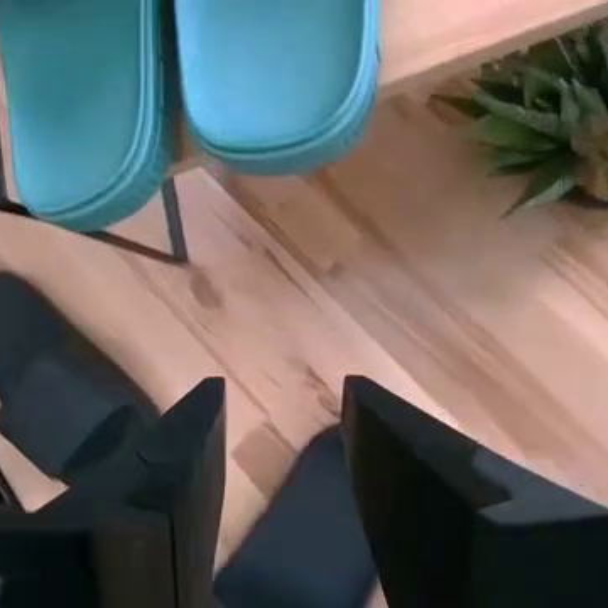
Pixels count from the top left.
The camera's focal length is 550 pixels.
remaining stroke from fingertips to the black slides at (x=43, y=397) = 25.4 cm
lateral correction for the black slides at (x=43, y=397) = left
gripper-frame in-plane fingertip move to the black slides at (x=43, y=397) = 15.5 cm left, then 14.7 cm down
